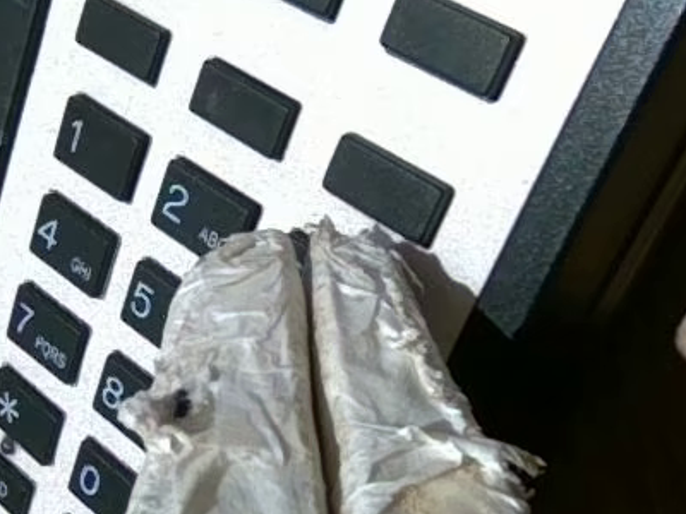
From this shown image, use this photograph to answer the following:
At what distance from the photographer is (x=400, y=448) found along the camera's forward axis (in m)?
0.090

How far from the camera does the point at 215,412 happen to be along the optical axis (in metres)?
0.092

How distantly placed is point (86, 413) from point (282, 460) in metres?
0.079

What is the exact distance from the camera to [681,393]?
6.15 inches

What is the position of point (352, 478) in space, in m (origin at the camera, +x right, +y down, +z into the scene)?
(0.001, 0.018, 0.088)

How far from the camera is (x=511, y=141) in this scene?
0.119 metres

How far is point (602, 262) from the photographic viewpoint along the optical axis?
12.5 centimetres

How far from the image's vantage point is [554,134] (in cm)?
11.7

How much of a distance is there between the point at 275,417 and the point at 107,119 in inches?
2.76

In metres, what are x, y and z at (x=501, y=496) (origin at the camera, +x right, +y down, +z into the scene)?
(0.012, 0.019, 0.086)

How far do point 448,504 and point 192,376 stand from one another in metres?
0.025

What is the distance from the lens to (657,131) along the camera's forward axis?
0.118 meters

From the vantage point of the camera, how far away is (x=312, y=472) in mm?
87

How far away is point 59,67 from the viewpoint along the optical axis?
0.502 feet

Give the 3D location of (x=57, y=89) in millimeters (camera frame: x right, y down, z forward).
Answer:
(-41, -23, 154)

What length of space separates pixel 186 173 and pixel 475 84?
0.134 feet
